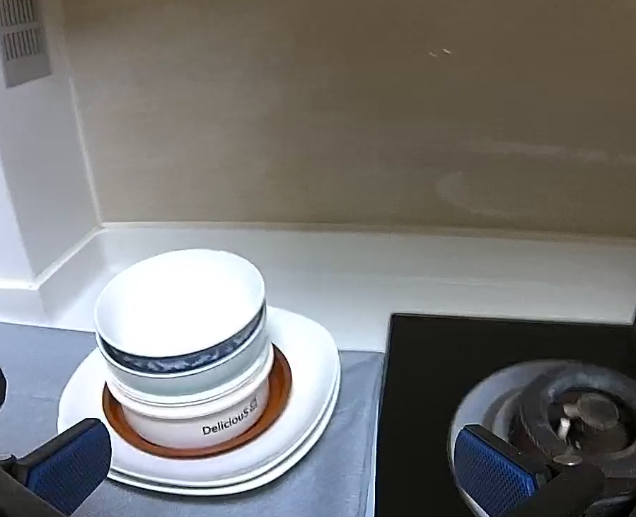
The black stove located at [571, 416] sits 282 mm from the camera.
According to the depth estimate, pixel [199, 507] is 281 mm from the camera.
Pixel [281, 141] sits 558 mm from the camera.
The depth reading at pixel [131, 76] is 565 mm.
